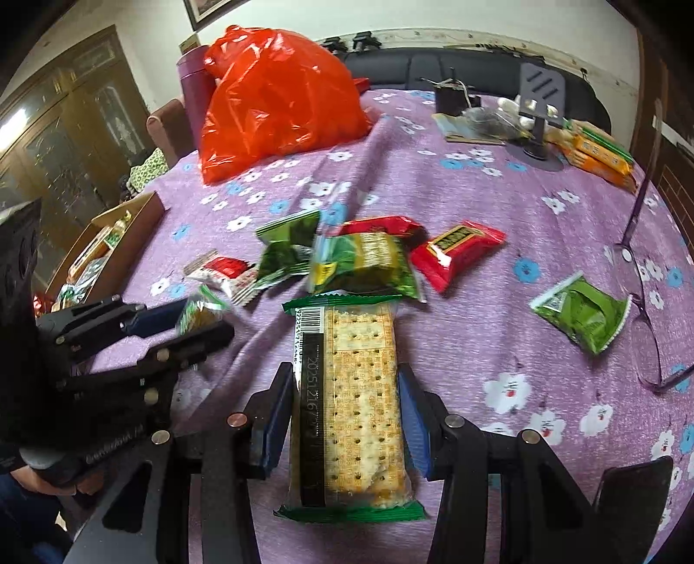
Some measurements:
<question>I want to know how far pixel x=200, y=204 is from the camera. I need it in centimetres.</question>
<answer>Looks like 29.5cm.</answer>
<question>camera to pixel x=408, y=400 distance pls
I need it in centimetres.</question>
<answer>I'd say 9.3cm.</answer>
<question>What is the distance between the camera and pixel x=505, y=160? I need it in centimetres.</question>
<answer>Depth: 22.8cm.</answer>
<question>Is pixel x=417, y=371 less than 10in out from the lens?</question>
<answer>yes</answer>
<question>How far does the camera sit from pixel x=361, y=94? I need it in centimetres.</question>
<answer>Somewhere near 45.8cm.</answer>
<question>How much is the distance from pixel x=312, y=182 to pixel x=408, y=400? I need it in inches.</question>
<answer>Estimated: 9.0in.</answer>
